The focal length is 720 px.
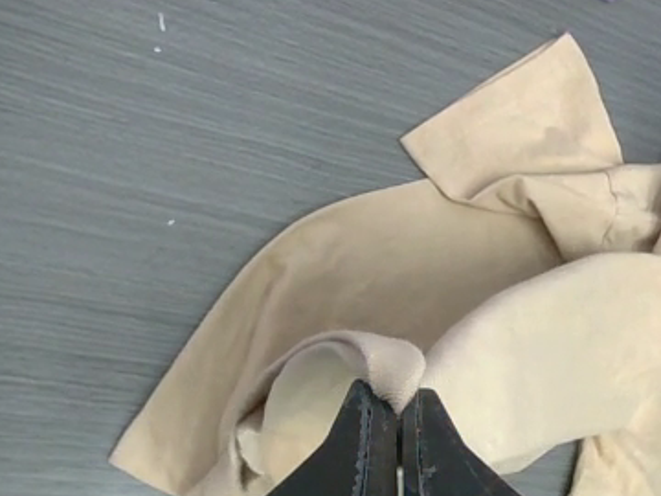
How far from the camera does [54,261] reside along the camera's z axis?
1.291ft

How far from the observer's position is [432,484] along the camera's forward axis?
0.085 metres

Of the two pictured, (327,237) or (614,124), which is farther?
(614,124)

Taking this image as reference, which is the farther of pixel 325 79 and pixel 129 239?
pixel 325 79

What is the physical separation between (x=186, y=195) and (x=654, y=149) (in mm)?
375

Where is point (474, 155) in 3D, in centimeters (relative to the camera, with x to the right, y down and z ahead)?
(10.0, -6.4, 49.8)

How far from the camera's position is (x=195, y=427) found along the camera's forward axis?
0.399 metres

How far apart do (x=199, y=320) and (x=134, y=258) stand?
48 mm

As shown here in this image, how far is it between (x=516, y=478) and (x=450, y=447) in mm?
400

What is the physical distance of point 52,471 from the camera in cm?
37.3

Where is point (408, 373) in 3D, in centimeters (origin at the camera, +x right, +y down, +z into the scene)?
(1.5, 2.4, 13.6)

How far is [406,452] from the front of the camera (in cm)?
10.0

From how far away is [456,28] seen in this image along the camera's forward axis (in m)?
0.517

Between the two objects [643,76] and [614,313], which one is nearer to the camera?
[614,313]

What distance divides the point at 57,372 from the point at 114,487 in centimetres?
6.7

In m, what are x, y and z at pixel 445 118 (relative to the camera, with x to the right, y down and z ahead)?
(0.079, -0.088, 0.497)

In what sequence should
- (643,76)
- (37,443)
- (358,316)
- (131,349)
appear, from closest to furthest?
(37,443)
(131,349)
(358,316)
(643,76)

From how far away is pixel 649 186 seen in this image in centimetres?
53.2

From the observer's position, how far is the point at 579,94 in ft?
1.784

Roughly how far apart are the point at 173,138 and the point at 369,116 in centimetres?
12.7

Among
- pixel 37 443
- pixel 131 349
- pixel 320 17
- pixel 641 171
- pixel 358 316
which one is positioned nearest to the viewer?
pixel 37 443

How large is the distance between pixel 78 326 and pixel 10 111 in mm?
117

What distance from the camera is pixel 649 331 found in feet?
1.588
